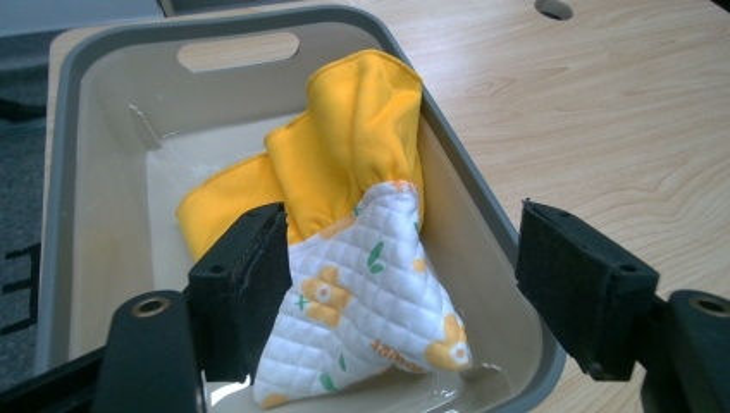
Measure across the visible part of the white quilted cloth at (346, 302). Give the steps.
Physical span ≈ 7.8 cm
Endpoints: (332, 226), (362, 379)
Span in pixels = sqrt((362 - 332)^2 + (379 - 226)^2) = 156 px
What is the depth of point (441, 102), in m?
0.351
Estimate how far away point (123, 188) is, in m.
0.229
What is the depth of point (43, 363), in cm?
12.6
